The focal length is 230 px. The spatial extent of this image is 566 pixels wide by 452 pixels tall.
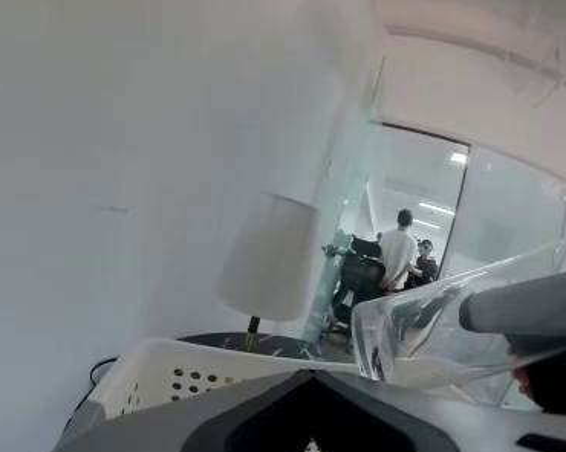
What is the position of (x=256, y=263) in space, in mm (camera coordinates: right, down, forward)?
(-37, 51, 315)

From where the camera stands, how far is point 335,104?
3.592 ft

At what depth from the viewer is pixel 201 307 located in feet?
1.91

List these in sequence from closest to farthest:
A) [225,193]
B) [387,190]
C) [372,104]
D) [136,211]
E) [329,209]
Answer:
[136,211] < [225,193] < [329,209] < [372,104] < [387,190]

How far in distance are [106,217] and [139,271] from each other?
0.12m

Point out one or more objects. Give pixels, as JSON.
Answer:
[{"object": "clear plastic cup", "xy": [478, 324]}]

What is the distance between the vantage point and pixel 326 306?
1.97 metres

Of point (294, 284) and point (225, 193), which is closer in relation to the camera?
point (294, 284)

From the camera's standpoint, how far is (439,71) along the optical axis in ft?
6.11

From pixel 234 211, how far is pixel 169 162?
0.25 meters

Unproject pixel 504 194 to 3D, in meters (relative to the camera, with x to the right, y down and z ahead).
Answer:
(1.962, -0.355, 1.558)

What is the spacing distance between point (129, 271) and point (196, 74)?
1.303ft

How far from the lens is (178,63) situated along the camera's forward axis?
377 mm

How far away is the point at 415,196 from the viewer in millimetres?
2014

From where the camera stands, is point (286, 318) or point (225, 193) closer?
point (286, 318)

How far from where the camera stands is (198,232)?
1.754ft

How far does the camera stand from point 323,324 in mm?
2209

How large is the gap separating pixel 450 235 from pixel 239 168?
6.365 feet
